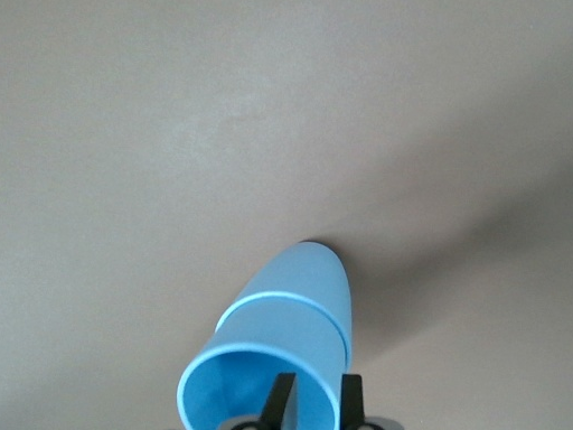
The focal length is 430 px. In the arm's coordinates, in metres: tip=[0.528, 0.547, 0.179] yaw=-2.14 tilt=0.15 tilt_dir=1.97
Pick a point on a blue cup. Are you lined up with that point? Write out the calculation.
Blue cup: at (291, 321)
Going straight down, the gripper lands at: (335, 339)
Error right in the picture ≈ -0.016 m
Error up in the picture ≈ 0.019 m
Picture right, in the arm's axes = (cos(yaw), sin(yaw)) = (cos(-2.14), sin(-2.14)) = (-0.539, -0.842)
Picture up, in the arm's axes = (-sin(yaw), cos(yaw)) = (0.842, -0.539)
Move = error right × picture right + error up × picture up = -0.016 × (-0.539, -0.842) + 0.019 × (0.842, -0.539) = (0.025, 0.003) m
New position = tip + move = (0.528, 0.547) + (0.025, 0.003) = (0.553, 0.550) m
Distance to move = √(0.025² + 0.003²) = 0.025 m
Lined up (within 0.02 m)? 0.025 ≥ 0.02, so no
